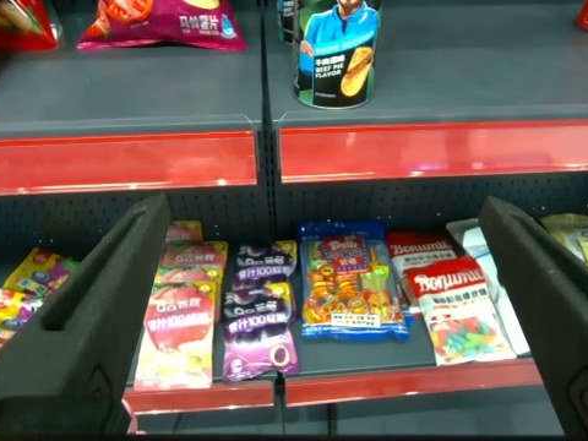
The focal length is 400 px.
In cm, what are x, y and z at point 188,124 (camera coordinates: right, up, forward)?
(-7.6, 6.9, 29.0)

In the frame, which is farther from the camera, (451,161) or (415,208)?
(415,208)

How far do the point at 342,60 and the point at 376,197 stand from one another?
1.574 feet

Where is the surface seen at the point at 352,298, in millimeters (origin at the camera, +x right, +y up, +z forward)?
(95, -127, 636)

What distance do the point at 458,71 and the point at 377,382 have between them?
44.0 cm

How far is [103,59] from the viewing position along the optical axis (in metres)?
0.40

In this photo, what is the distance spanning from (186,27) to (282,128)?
0.644 ft

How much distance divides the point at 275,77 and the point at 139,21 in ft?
0.53

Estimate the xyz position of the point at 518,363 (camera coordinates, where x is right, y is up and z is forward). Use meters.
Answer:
(0.344, -0.219, 0.595)

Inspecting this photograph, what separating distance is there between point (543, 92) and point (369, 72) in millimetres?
146

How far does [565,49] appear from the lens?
405mm

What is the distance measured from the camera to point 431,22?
1.568 feet

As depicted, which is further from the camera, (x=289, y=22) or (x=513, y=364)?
(x=513, y=364)

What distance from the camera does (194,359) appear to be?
582 millimetres

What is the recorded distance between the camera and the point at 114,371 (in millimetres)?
86

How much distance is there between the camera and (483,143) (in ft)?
0.98

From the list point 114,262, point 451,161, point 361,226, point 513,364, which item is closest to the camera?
point 114,262

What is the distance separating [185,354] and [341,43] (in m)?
0.48

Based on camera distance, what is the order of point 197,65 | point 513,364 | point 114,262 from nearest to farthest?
point 114,262
point 197,65
point 513,364

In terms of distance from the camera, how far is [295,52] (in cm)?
30.4

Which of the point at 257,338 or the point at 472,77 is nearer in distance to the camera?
the point at 472,77

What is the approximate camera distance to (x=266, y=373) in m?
0.57

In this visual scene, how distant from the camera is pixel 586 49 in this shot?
1.329ft
